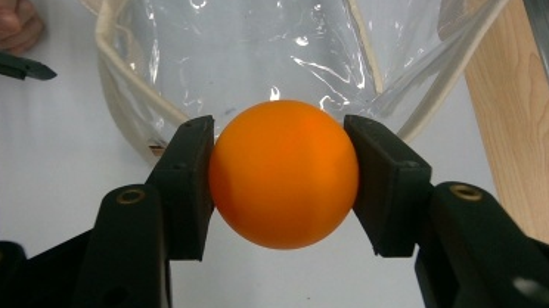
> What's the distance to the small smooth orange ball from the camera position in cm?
8.5 centimetres
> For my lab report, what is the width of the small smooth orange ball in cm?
4.2 centimetres
